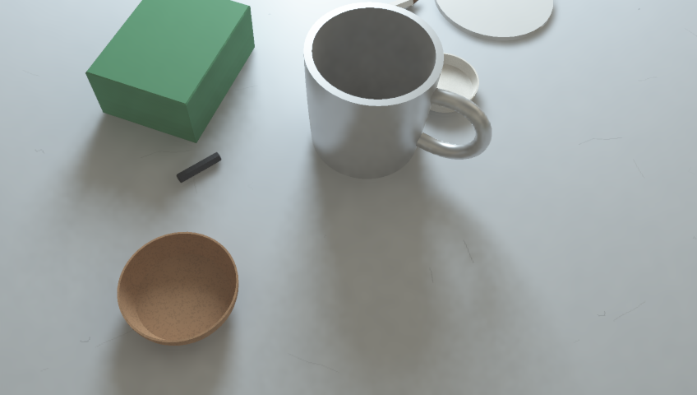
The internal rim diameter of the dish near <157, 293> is 0.065 metres.
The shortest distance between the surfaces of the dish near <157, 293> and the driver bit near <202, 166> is 0.048 metres.
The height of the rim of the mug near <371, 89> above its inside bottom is 0.080 metres.
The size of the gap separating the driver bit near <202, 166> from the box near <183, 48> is 0.016 metres.
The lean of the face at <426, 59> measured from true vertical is 2 deg.
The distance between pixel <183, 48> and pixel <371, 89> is 0.132 metres.
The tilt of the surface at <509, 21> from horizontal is 0 deg.
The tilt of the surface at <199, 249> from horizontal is 62 deg.
